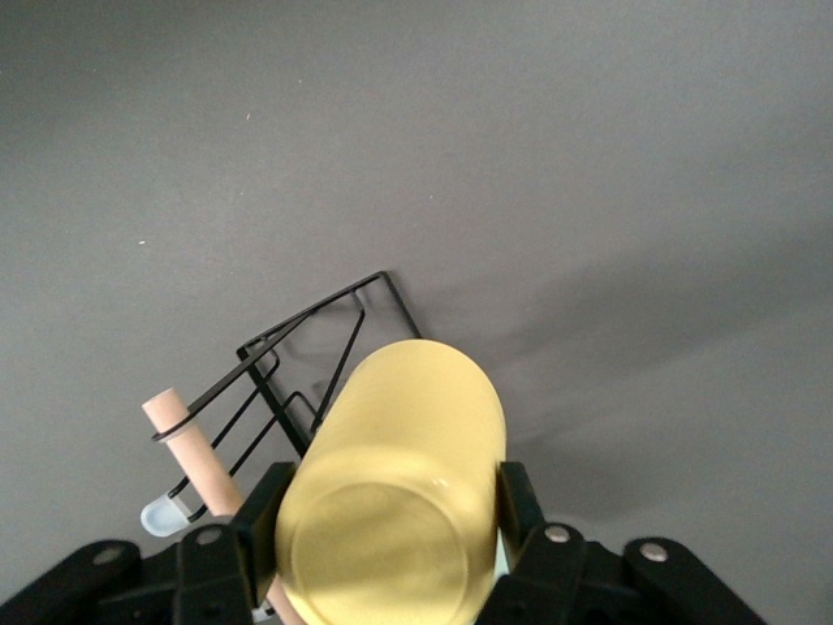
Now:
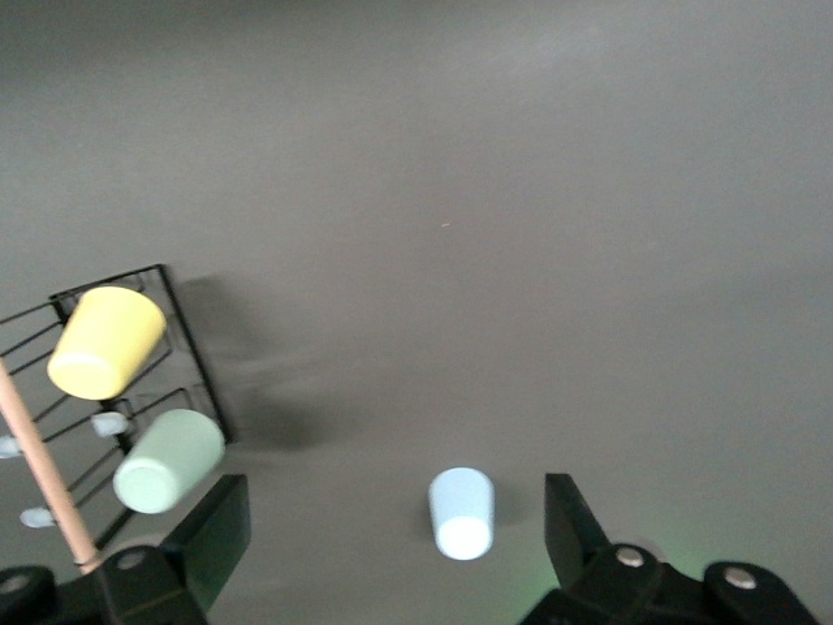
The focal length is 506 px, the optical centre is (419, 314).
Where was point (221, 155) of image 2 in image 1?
[462, 75]
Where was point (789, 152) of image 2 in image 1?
out of view
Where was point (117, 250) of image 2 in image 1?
[318, 264]
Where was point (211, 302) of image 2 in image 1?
[466, 316]
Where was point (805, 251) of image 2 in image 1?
out of view
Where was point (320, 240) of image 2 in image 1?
[638, 178]
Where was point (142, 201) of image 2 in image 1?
[346, 179]
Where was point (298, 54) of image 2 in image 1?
out of view
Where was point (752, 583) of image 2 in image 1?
on the gripper
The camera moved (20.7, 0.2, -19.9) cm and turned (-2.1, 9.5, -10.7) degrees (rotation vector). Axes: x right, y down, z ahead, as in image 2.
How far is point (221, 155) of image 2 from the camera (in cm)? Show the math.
In image 1: (462, 75)
Lens distortion: small
With the camera's turn undone = (462, 75) rotated by (2.1, -9.5, 10.7) degrees = (424, 58)
Parallax in x = 424 - 221 = 203 px
Pixels from centre = 424 - 419 = 5 px
Depth = (focal length * move right - pixels from centre * move ahead) / parallax = (506 * 20.7 - 5 * (-19.9)) / 203 = (10474.2 - (-99.5)) / 203 = 10573.7 / 203 = 52.1 cm
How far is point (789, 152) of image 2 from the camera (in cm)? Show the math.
In image 1: out of view, so can't triangulate
Depth by eye: about 50.8 cm
